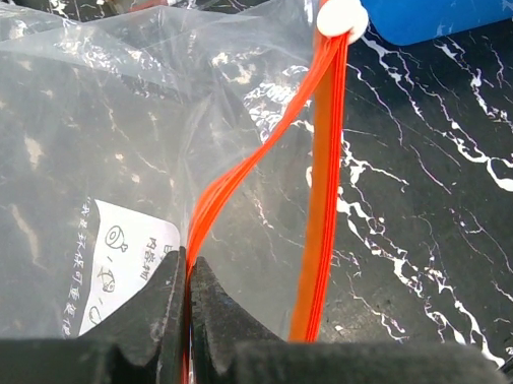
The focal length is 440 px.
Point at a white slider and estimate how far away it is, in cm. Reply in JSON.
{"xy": [342, 15], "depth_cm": 15.1}
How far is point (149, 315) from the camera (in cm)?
9.2
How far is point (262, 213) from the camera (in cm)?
35.4
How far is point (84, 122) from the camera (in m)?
0.37
